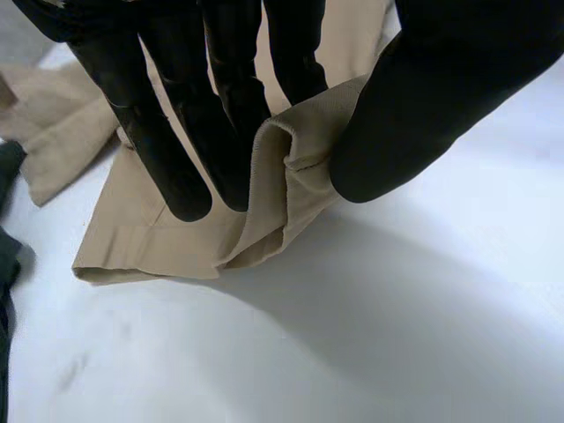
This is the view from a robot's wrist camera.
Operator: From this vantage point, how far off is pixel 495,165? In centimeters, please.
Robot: Approximately 20 cm
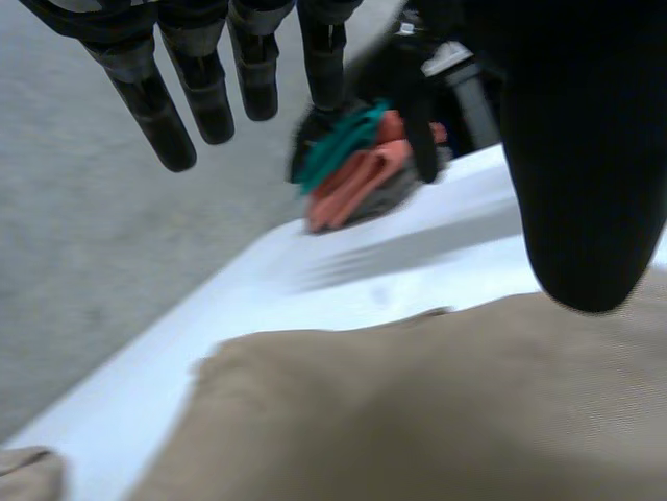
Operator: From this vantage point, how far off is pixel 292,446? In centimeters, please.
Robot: Approximately 23 cm
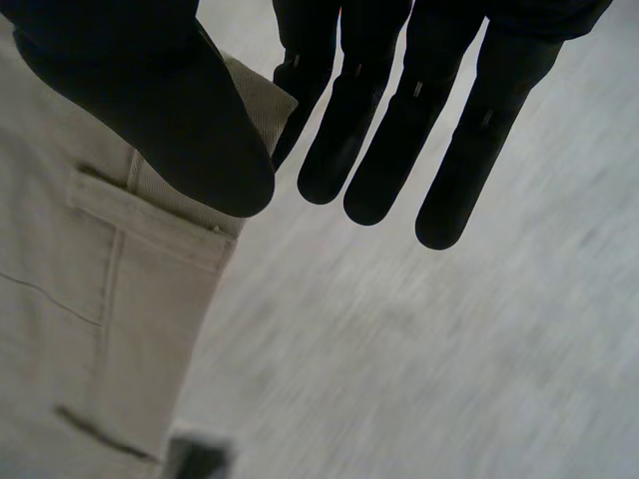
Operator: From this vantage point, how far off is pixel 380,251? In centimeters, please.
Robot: Approximately 54 cm
